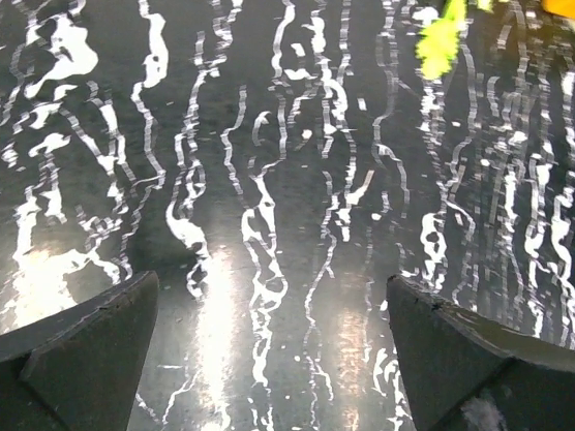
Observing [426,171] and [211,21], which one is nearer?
[211,21]

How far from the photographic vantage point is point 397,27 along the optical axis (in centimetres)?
36.3

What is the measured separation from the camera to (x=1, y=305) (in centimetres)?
23.7

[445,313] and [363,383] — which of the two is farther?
[363,383]

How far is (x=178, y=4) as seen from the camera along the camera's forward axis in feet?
0.95

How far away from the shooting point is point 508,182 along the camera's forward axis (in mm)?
403

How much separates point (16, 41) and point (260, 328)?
0.821 feet

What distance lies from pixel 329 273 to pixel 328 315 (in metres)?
0.03

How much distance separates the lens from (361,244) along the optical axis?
33.6 cm

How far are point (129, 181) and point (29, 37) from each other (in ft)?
0.35

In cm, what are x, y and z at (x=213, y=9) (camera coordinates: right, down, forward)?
(-5.5, -15.2, 30.0)

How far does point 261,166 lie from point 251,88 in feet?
0.20

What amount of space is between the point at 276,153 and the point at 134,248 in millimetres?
125

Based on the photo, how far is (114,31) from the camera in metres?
0.27

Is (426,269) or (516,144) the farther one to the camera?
(516,144)

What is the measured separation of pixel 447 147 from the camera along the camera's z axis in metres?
0.38

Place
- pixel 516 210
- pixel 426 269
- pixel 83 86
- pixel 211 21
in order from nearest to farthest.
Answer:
1. pixel 83 86
2. pixel 211 21
3. pixel 426 269
4. pixel 516 210

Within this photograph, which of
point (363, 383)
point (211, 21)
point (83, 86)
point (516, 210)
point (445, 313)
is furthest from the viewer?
point (516, 210)

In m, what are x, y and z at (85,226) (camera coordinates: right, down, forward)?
(-0.132, 0.007, 0.258)

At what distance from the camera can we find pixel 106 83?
0.27 m

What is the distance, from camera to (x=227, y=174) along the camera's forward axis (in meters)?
0.30

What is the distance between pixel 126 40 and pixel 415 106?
24.3 cm

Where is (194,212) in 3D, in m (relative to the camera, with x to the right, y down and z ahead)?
(-0.066, -0.002, 0.286)
